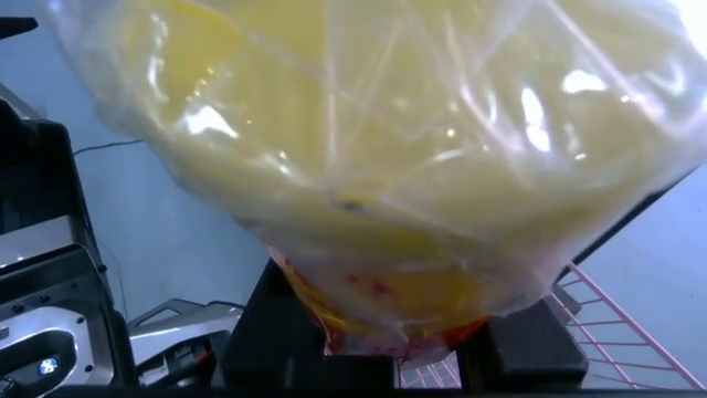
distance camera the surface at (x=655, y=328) 0.961 m
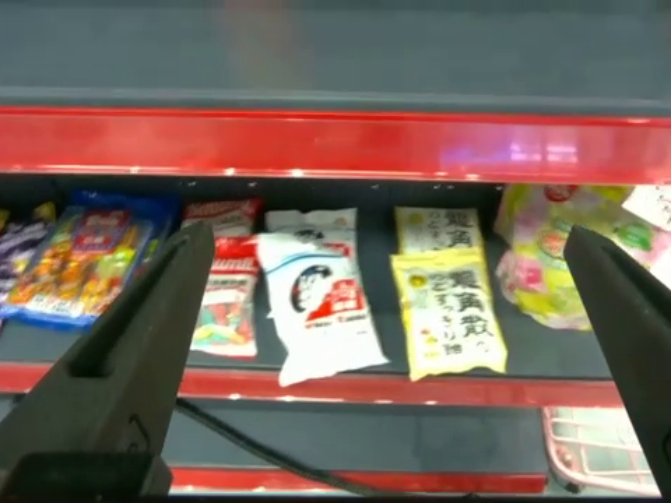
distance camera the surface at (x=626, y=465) 0.705 m
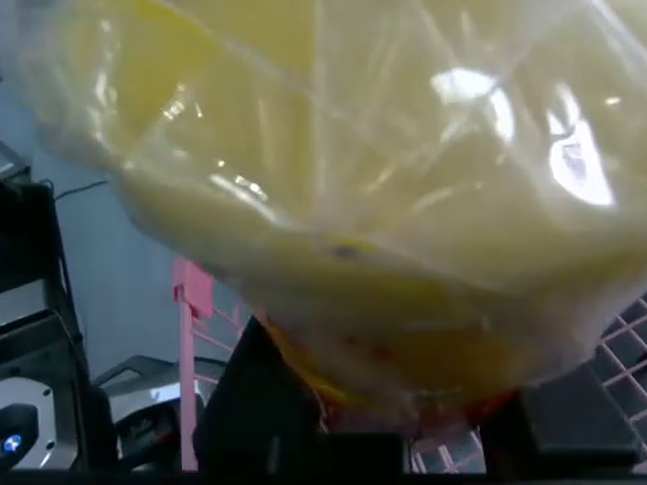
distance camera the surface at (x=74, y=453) 0.431 m
